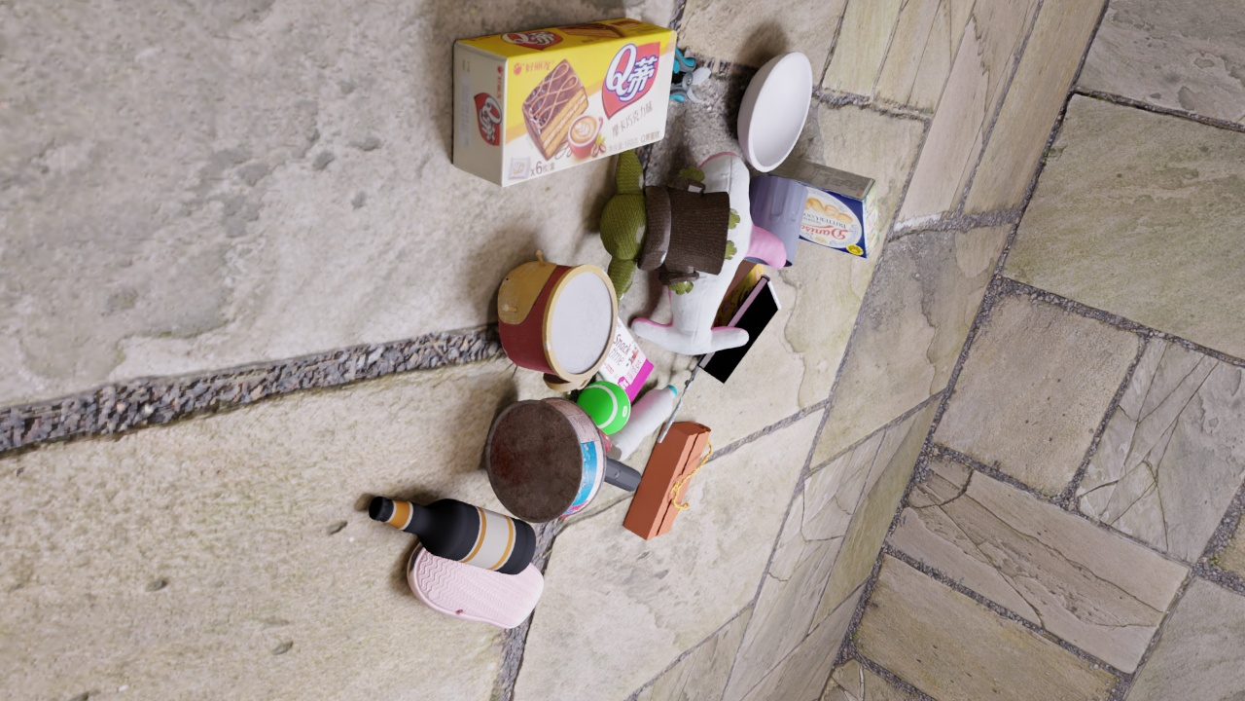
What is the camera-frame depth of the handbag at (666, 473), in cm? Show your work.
Edge pixels: (692, 421), (644, 539)
Actual span across the line of sight ≈ 19.3 cm
Span in pixels = √((692 − 644)² + (539 − 421)²) = 127 px
Focal length ≈ 890 px
Distance from the camera = focal length × actual span / span in pixels = 890 × 19.3 / 127 = 135.3 cm
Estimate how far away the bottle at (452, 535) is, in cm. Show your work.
Edge pixels: (367, 508), (534, 550)
Actual span across the line of sight ≈ 17.5 cm
Span in pixels = √((534 − 367)² + (550 − 508)²) = 172 px
Distance from the camera = focal length × actual span / span in pixels = 890 × 17.5 / 172 = 90.6 cm
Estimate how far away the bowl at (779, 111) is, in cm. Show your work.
Edge pixels: (799, 51), (757, 171)
Actual span across the line of sight ≈ 16.0 cm
Span in pixels = √((799 − 757)² + (171 − 51)²) = 127 px
Distance from the camera = focal length × actual span / span in pixels = 890 × 16.0 / 127 = 112.1 cm
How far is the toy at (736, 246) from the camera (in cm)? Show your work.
Edge pixels: (742, 160), (662, 349)
Actual span across the line of sight ≈ 25.1 cm
Span in pixels = √((742 − 662)² + (349 − 160)²) = 205 px
Distance from the camera = focal length × actual span / span in pixels = 890 × 25.1 / 205 = 109.0 cm
